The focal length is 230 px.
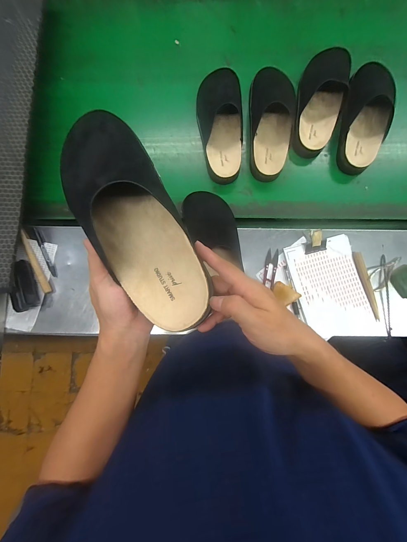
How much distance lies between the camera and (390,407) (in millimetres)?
268

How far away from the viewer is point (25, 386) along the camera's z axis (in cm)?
121.8

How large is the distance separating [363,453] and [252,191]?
53.1 cm

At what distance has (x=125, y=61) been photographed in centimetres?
61.3

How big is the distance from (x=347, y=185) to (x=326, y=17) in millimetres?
489

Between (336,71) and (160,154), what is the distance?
0.446m

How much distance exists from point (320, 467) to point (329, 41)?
37.11 inches

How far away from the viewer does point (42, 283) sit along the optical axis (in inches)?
20.57

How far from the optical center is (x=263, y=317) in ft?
0.724

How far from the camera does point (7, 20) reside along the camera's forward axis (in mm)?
554

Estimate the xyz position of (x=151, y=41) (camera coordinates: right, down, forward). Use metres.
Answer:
(-0.136, -0.605, 0.618)

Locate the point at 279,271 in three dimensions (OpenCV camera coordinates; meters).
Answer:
(0.174, 0.000, 0.536)

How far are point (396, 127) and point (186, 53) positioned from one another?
22.80 inches

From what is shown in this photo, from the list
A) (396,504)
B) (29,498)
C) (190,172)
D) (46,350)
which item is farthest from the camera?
(46,350)

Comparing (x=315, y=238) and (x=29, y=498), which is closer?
(x=29, y=498)

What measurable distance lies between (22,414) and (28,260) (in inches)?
45.90

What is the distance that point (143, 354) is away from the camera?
27.2 cm

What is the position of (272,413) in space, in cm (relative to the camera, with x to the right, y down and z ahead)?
(6.6, 13.8, 22.7)

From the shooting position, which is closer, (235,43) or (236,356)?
(236,356)

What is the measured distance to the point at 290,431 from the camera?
20.5cm

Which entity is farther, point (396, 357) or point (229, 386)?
point (396, 357)

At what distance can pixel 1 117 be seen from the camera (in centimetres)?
52.2

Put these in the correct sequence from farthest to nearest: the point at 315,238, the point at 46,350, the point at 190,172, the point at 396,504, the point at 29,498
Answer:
1. the point at 46,350
2. the point at 190,172
3. the point at 315,238
4. the point at 29,498
5. the point at 396,504
